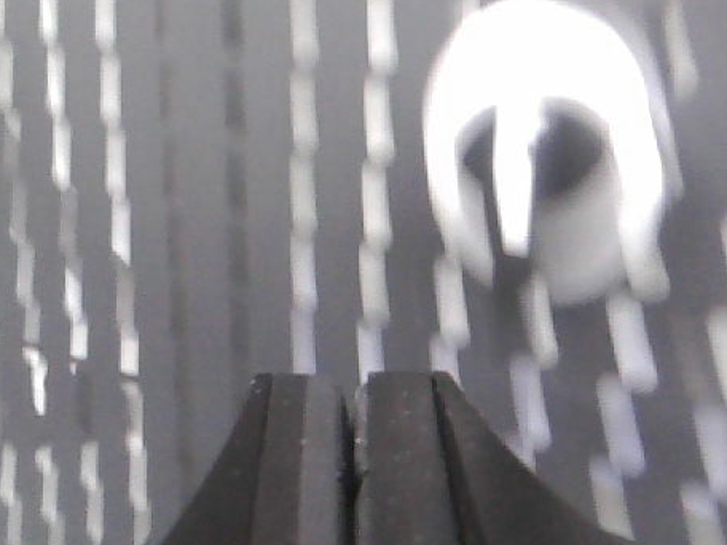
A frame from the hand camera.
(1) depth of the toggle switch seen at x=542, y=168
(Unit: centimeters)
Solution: The depth is 13.7 centimeters.
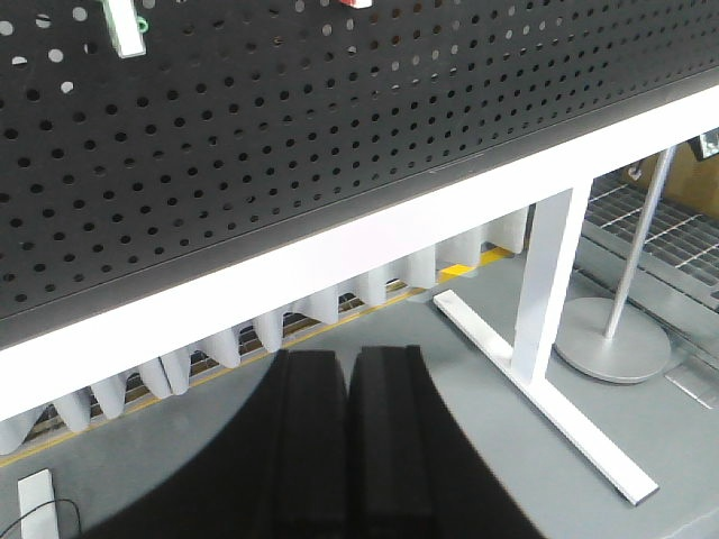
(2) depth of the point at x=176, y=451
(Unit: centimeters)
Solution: The depth is 119.9 centimeters.
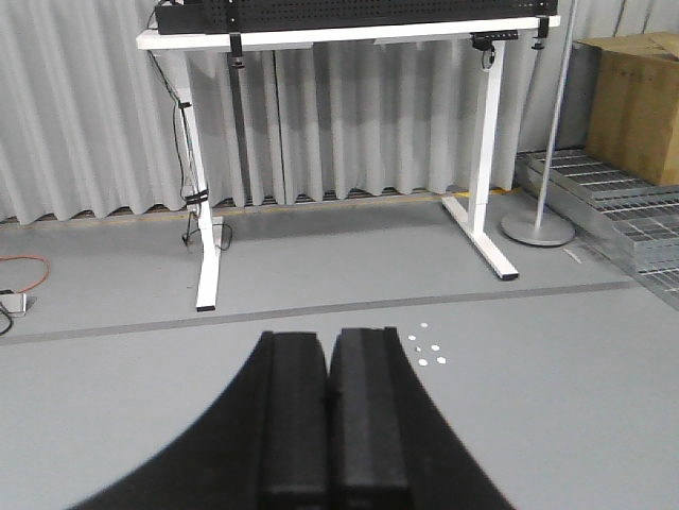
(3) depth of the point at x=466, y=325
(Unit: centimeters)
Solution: The depth is 157.9 centimeters.
